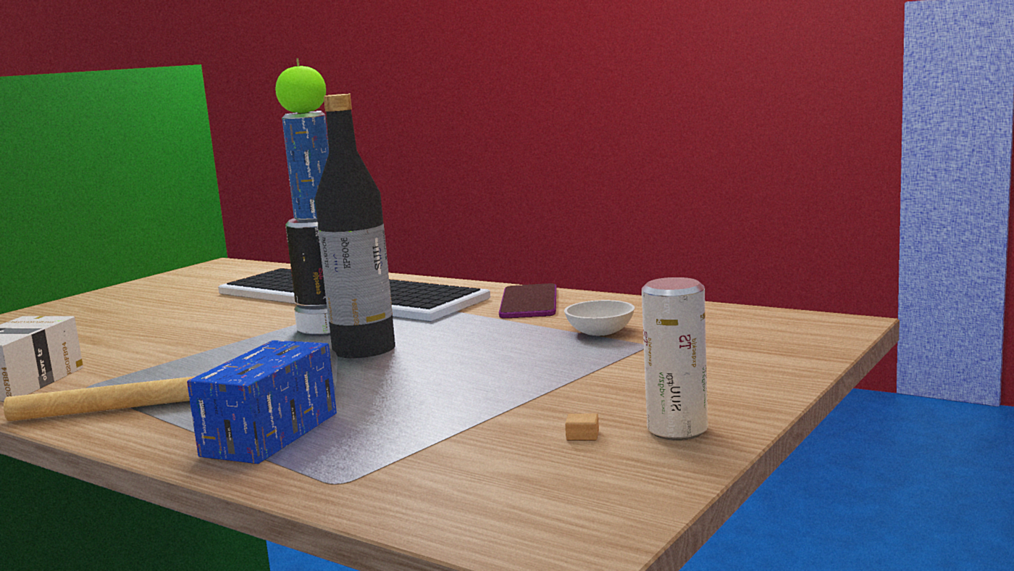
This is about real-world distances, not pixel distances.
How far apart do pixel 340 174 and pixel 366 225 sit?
0.210ft

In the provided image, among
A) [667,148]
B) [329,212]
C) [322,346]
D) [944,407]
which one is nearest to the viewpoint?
[322,346]

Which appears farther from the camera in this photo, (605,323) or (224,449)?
(605,323)

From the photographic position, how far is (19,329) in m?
1.137

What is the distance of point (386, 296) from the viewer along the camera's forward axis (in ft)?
3.813

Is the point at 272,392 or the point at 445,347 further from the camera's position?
the point at 445,347

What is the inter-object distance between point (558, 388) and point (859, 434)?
2068 millimetres

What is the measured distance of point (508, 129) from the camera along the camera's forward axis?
143.26 inches

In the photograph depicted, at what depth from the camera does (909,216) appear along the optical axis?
2959 millimetres

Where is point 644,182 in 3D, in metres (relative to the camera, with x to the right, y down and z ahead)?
(0.475, -0.355, 3.399)

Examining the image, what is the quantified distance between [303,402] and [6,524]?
0.905m

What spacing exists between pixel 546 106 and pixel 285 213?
4.634ft

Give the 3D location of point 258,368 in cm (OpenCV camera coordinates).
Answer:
(-22.4, 7.5, 89.2)

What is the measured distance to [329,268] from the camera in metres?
1.140

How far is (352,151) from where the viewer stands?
112.8 centimetres

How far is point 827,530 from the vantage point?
2.284 meters

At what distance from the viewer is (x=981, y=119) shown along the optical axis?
278.8cm
